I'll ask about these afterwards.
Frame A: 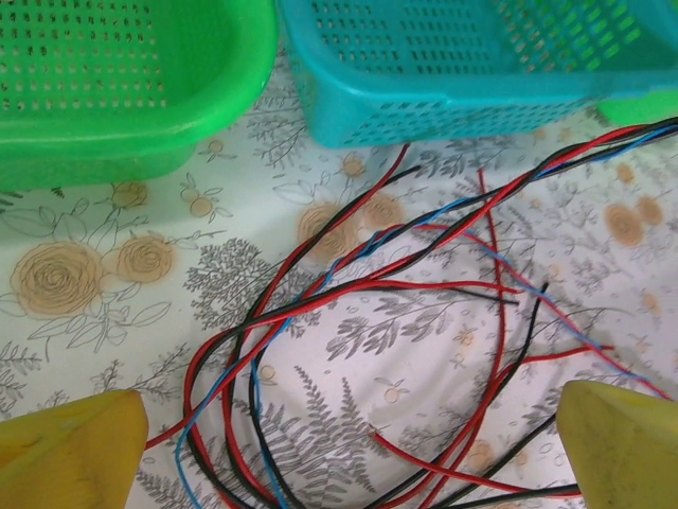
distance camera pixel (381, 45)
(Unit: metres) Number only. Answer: 0.322
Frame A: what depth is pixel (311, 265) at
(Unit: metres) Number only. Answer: 0.250
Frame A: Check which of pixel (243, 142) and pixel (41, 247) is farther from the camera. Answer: pixel (243, 142)
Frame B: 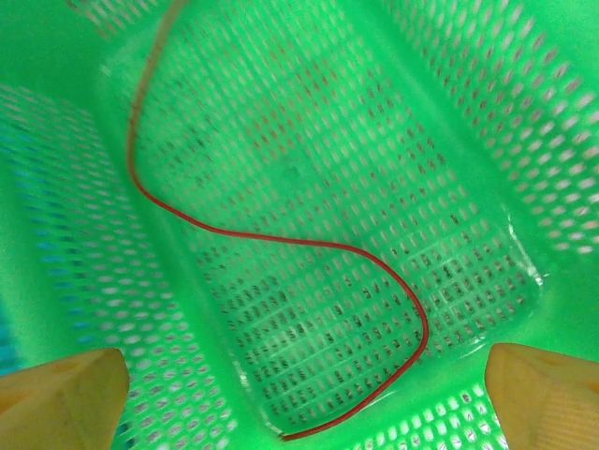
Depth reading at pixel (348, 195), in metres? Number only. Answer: 0.228
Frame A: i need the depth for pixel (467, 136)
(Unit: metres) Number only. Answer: 0.310
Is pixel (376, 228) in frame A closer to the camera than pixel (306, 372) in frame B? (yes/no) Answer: no
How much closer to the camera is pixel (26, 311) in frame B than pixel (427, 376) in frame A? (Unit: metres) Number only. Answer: 0.091
